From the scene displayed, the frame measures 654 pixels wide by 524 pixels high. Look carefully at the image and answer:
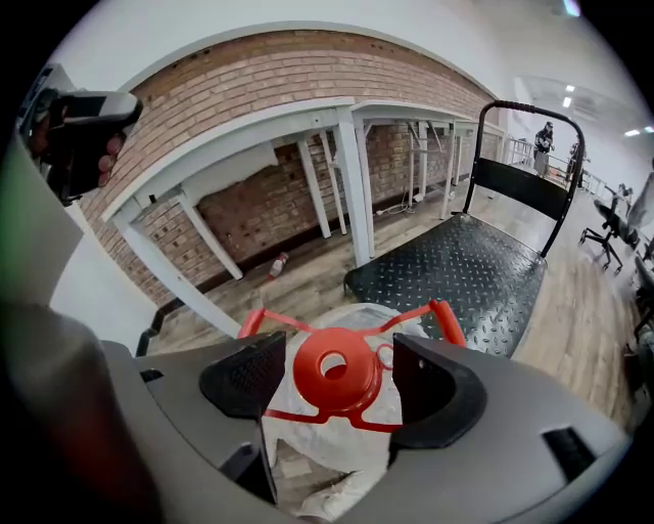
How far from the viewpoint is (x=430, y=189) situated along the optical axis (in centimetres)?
145.8

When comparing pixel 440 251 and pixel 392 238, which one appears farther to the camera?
pixel 392 238

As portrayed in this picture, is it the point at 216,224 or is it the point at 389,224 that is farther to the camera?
the point at 389,224

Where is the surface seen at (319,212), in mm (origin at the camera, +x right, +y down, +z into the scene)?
(-101, -344, 1044)

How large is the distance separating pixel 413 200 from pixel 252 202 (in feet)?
4.50

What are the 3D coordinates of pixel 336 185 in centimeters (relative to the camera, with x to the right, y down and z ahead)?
(1.8, -48.6, 92.7)

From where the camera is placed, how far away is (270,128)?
11.97 inches

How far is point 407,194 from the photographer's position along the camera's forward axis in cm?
136.7

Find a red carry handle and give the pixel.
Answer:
(448, 317)

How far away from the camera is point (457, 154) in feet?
4.20

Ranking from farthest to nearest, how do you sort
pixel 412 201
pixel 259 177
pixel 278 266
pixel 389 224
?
pixel 412 201 > pixel 389 224 > pixel 278 266 > pixel 259 177

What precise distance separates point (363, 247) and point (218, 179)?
753 mm

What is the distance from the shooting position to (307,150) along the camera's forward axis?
0.79 meters

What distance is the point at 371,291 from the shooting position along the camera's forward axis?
0.55m

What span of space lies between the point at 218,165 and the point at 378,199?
1185 mm

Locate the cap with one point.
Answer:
[334,367]

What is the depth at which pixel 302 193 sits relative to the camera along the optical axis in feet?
3.22

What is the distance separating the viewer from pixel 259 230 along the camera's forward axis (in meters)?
0.98

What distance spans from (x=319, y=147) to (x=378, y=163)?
0.51 m
